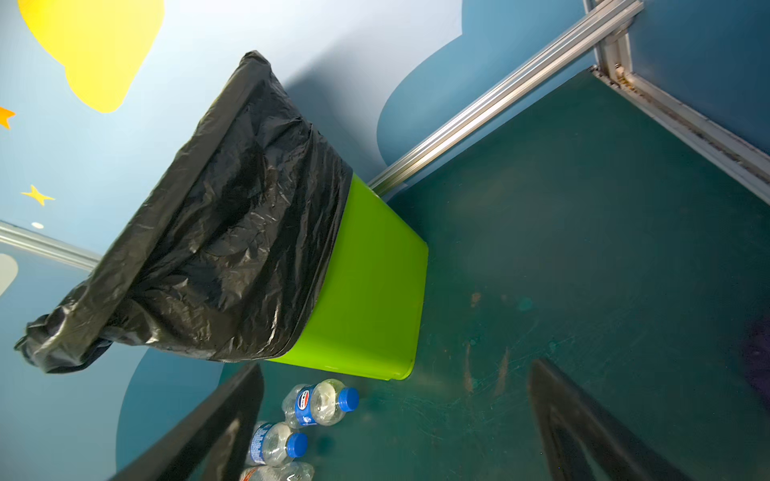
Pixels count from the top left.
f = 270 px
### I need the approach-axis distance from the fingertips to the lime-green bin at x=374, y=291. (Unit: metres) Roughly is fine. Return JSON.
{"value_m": 0.23}

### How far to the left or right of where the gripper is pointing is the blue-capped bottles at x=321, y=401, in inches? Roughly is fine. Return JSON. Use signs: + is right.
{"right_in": -4}

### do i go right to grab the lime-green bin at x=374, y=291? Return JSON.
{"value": false}

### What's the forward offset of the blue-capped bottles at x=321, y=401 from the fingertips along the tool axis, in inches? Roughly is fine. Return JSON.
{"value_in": 8}

